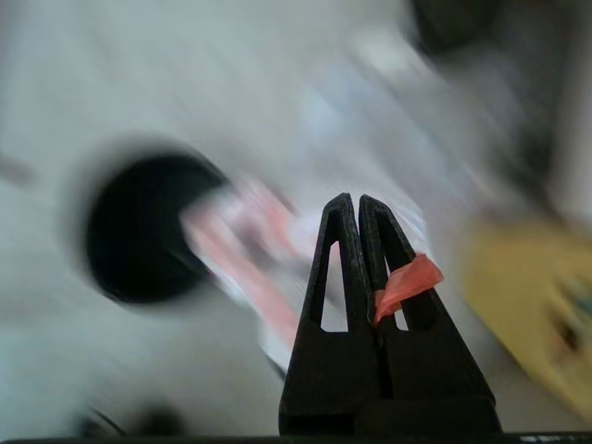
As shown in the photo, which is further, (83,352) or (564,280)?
(83,352)

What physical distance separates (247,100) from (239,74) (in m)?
0.06

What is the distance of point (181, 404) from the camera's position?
0.90m

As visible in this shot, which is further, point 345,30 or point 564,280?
point 345,30

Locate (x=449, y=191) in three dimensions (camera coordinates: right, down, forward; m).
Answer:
(0.341, -0.068, 0.859)

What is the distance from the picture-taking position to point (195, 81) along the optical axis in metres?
0.94

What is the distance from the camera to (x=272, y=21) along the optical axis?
93.8cm

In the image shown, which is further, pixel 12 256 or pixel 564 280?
pixel 12 256

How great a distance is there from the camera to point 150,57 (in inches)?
37.61

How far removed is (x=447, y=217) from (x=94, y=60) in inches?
35.06

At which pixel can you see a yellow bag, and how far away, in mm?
(546, 290), 566 mm

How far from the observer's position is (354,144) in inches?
35.46

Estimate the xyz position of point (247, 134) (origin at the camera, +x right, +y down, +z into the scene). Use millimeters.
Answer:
(-111, -204, 933)

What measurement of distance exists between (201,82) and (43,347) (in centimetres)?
69.7

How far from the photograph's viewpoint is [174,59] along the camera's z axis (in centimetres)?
95.1

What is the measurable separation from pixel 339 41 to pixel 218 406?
0.87m

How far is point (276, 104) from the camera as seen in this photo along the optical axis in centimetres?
92.7

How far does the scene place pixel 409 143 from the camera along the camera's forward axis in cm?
87.9
